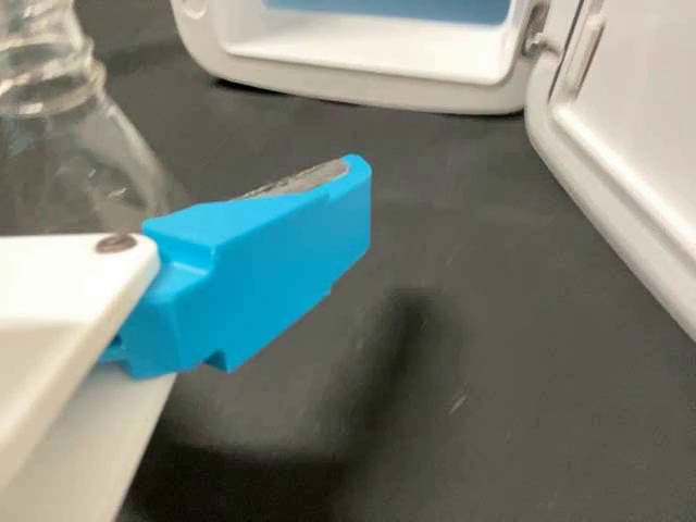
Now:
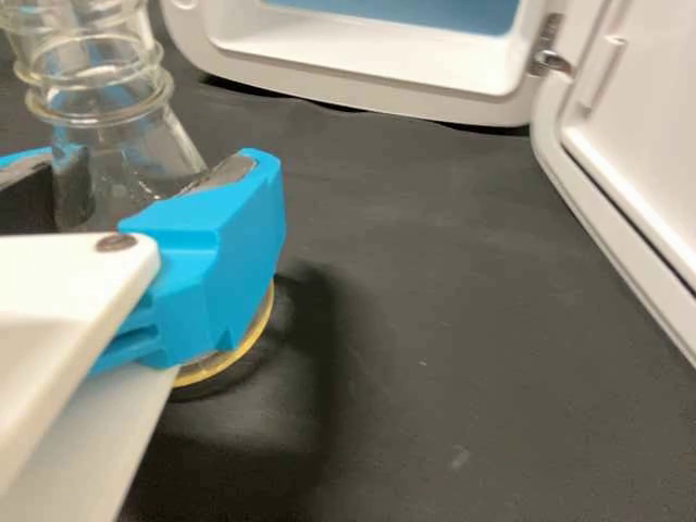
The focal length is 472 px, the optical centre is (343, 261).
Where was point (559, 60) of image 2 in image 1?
[547, 47]
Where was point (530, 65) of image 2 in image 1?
[520, 54]
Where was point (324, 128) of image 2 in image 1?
[326, 123]
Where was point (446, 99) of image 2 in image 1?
[442, 90]
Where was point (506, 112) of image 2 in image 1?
[500, 100]
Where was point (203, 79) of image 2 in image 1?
[213, 84]
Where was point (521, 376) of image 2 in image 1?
[515, 340]
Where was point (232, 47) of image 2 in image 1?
[238, 51]
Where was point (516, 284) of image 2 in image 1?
[510, 257]
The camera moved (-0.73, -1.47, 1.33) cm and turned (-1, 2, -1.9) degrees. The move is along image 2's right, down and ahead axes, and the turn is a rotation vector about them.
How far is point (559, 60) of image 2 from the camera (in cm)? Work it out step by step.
Match in image 1: (547, 47)
Lens distortion: small
With the camera's turn undone = (547, 47) rotated by (1, -2, 1.9) degrees = (536, 47)
Shift in x = 536 - 559 = -23 px
Pixels from centre = 536 - 343 = 193 px
Depth = (focal length * move right - pixels from centre * move ahead) / shift = (472 * (-0.73) - 193 * 1.33) / (-23) = (-344.56 - 256.69) / (-23) = -601.25 / (-23) = 26.1 cm
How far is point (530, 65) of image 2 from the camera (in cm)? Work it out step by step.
Match in image 1: (520, 54)
Lens distortion: small
With the camera's turn undone = (520, 54) rotated by (1, -2, 1.9) degrees = (510, 53)
Shift in x = 510 - 530 = -20 px
Pixels from centre = 510 - 343 = 167 px
Depth = (focal length * move right - pixels from centre * move ahead) / shift = (472 * (-0.73) - 167 * 1.33) / (-20) = (-344.56 - 222.11) / (-20) = -566.67 / (-20) = 28.3 cm
